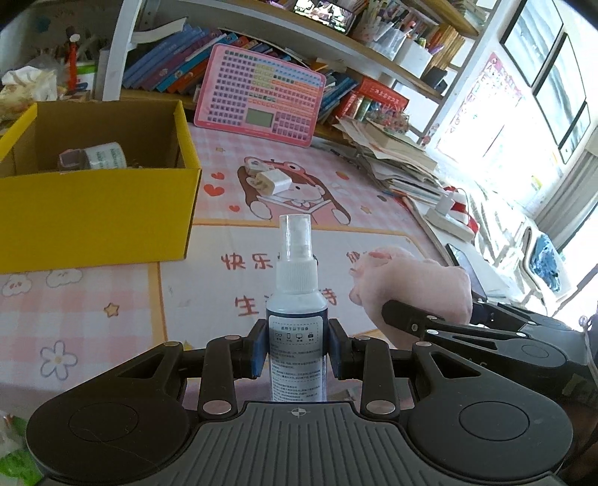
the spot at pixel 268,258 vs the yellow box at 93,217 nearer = the yellow box at 93,217
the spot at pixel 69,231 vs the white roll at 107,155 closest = the spot at pixel 69,231
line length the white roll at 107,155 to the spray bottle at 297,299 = 28.1 cm
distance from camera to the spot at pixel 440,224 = 66.4 cm
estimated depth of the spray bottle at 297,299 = 13.1 cm
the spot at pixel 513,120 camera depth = 123.8 cm
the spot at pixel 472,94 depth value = 106.4 cm
